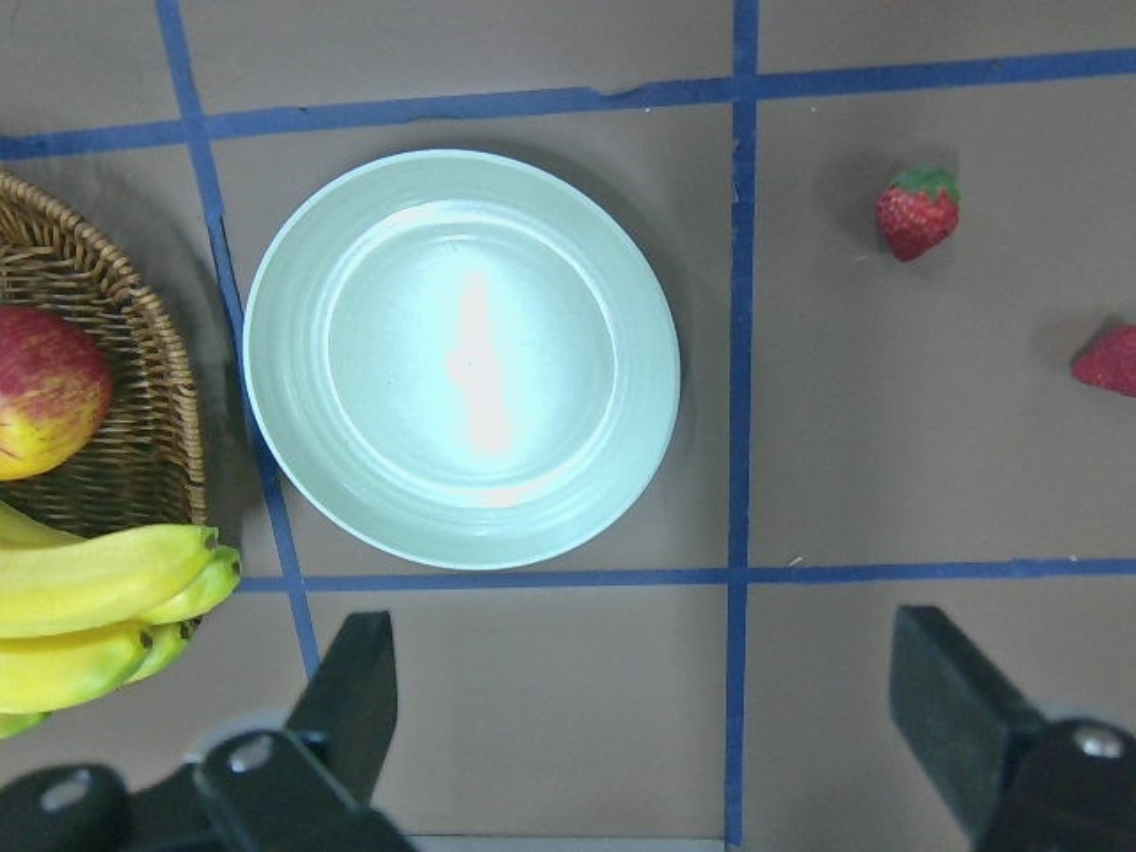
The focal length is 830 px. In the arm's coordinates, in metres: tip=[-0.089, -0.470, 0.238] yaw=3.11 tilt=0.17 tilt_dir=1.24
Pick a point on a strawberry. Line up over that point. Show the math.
Strawberry: at (916, 208)
Spot straight below the gripper: (643, 331)
Error right in the image ~ 0.107 m
Error up in the image ~ 0.052 m
Image right, in the arm's axes = (cos(yaw), sin(yaw)) = (cos(3.11), sin(3.11)) = (-1.000, 0.032)
Image up, in the arm's axes = (-sin(yaw), cos(yaw)) = (-0.032, -1.000)
Move = error right * image right + error up * image up = 0.107 * (-1.000, 0.032) + 0.052 * (-0.032, -1.000) = (-0.109, -0.049) m
Goal = tip + move = (-0.089, -0.470) + (-0.109, -0.049) = (-0.198, -0.519) m
Length of the move = sqrt((-0.109)**2 + (-0.049)**2) = 0.120 m
Lined up already (within 0.02 m)? 0.120 >= 0.02, so no
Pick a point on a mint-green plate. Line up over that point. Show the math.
Mint-green plate: at (464, 350)
Spot straight below the gripper: (643, 331)
Error right in the image ~ -0.083 m
Error up in the image ~ -0.012 m
Image right, in the arm's axes = (cos(yaw), sin(yaw)) = (cos(3.11), sin(3.11)) = (-1.000, 0.032)
Image up, in the arm's axes = (-sin(yaw), cos(yaw)) = (-0.032, -1.000)
Move = error right * image right + error up * image up = -0.083 * (-1.000, 0.032) + (-0.012) * (-0.032, -1.000) = (0.083, 0.009) m
Goal = tip + move = (-0.089, -0.470) + (0.083, 0.009) = (-0.006, -0.461) m
Length of the move = sqrt(0.083**2 + 0.009**2) = 0.083 m
Lined up already (within 0.02 m)? 0.083 >= 0.02, so no
